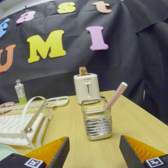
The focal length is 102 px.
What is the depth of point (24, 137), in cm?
18.6
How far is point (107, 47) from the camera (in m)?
0.765
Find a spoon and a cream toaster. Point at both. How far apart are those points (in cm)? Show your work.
Spoon: at (116, 96), depth ≈ 20.7 cm
Cream toaster: at (86, 87), depth ≈ 49.6 cm
Difference in the image plane ≈ 10.0 cm
Depth difference = 49.6 - 20.7 = 28.9 cm
Total distance = sqrt(difference in the image plane^2 + depth difference^2) = sqrt(10.0^2 + 28.9^2) = 30.6 cm
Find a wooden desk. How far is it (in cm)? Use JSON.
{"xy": [149, 124], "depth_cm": 31.1}
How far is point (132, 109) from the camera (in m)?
0.444
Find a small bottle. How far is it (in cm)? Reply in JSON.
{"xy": [20, 92], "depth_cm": 52.5}
